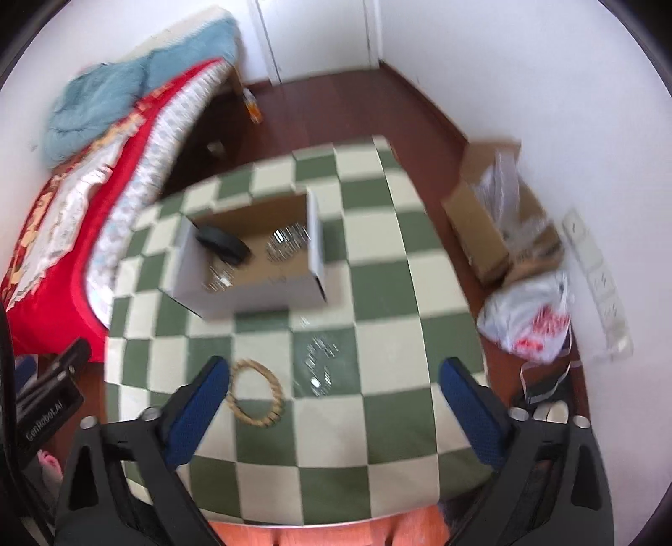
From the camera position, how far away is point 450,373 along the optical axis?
95 mm

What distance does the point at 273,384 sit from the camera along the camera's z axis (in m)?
0.265

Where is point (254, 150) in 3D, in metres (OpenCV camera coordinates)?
(-0.418, -0.703, 1.176)

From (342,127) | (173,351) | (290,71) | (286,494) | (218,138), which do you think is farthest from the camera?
(290,71)

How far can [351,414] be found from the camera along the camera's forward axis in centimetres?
24.5

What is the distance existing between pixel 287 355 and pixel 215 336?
101mm

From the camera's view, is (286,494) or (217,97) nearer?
(286,494)

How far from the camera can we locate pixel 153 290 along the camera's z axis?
1.133 ft

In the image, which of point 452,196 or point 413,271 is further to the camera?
point 452,196

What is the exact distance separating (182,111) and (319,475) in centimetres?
115.5

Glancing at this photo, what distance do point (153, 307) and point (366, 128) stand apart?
125.2 cm

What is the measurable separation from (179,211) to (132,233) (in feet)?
0.448

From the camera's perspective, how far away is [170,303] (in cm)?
33.0

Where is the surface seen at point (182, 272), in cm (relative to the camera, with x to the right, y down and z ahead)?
(-18.7, -1.5, 28.0)

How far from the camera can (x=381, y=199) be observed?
359 millimetres

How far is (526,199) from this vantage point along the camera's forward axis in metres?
0.632

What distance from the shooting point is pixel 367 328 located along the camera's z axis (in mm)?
283
